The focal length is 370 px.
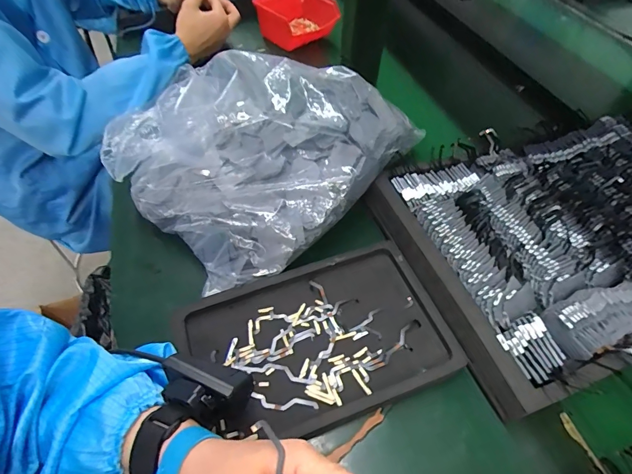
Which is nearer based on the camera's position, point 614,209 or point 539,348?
point 539,348

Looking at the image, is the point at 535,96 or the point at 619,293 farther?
the point at 535,96

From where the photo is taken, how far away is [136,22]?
4.049 ft

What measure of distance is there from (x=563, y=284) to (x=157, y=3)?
1397mm

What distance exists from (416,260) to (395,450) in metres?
0.186

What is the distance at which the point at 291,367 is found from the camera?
14.01 inches

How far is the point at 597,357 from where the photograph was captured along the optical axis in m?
0.328

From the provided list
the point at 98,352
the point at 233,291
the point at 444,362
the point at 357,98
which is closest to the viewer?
the point at 98,352

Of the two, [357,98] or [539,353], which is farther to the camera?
[357,98]

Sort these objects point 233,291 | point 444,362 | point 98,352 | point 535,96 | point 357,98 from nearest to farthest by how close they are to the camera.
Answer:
1. point 98,352
2. point 444,362
3. point 233,291
4. point 357,98
5. point 535,96

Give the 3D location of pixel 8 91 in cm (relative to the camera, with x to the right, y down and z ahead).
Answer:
(-45.8, -21.7, 55.8)

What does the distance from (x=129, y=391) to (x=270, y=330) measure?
13.6 centimetres

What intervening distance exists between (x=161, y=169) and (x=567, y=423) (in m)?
0.495

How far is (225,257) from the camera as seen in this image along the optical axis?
0.422 m

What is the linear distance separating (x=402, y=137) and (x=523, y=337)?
27.7 cm

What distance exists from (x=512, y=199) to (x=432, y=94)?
469 millimetres

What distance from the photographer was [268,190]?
0.429 m

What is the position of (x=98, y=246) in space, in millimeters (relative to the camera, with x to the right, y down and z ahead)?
(-606, 27, 1045)

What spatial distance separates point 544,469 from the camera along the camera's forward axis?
12.30 inches

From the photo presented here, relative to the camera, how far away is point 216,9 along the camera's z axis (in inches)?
39.03

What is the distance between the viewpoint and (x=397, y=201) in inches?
17.38

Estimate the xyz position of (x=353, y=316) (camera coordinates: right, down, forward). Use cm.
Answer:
(3.9, 8.3, 38.9)

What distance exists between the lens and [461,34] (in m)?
0.704
